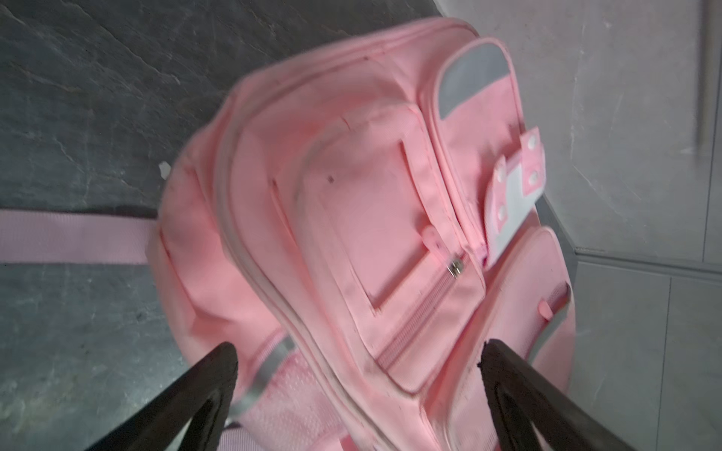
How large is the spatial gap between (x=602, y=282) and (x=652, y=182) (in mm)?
413

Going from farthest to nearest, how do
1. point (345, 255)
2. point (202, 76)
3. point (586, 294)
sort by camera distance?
point (586, 294) > point (202, 76) > point (345, 255)

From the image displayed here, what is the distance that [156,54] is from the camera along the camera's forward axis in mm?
161

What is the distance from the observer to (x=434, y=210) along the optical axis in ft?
0.563

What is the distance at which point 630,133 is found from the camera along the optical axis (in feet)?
1.332

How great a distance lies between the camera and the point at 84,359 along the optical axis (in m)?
0.147

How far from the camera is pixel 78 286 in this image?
0.474 feet

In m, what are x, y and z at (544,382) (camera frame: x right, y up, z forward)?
(0.052, -0.044, 0.071)

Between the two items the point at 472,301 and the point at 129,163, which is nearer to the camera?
the point at 129,163

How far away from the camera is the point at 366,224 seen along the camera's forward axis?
140 millimetres

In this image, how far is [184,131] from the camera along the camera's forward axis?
0.170 metres

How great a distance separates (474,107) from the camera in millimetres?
198

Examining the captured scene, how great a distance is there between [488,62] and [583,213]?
0.633 meters

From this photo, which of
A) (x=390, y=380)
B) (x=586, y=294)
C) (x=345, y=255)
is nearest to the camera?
(x=345, y=255)

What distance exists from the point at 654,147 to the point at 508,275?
0.424m

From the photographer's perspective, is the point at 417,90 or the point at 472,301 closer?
the point at 417,90

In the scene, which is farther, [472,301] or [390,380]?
[472,301]

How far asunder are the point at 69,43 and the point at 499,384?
0.837ft

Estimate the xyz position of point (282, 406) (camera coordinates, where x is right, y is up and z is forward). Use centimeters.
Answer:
(-5.1, -11.8, 16.6)

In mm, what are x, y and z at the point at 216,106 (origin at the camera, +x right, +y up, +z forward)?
(-103, 73, 181)

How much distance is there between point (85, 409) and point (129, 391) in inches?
0.77

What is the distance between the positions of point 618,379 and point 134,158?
1.039 metres

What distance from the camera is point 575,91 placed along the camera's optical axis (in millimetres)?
387
